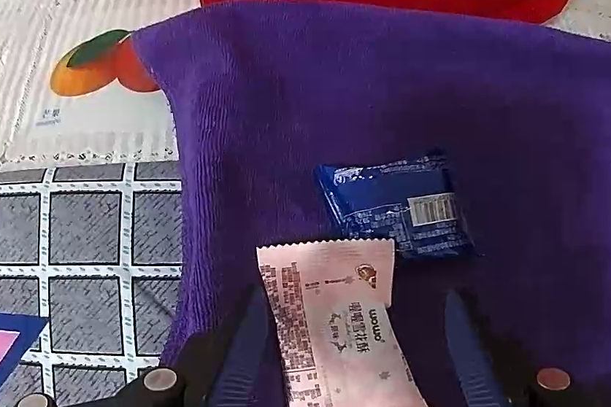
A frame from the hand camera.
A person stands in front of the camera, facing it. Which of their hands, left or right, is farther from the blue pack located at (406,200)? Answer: right
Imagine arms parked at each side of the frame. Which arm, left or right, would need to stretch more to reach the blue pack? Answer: left
